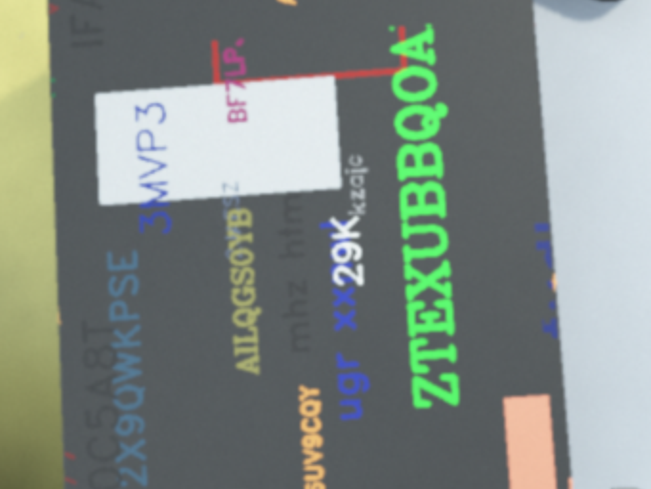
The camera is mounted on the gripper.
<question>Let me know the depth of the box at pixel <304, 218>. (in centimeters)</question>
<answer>15.5 centimetres</answer>
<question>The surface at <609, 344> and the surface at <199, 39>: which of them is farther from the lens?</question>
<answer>The surface at <609, 344></answer>
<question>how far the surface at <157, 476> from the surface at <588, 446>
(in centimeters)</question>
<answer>13.5 centimetres</answer>
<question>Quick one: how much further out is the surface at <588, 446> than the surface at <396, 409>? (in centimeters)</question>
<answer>6.3 centimetres</answer>
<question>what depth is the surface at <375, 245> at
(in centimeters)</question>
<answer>15.2 centimetres</answer>
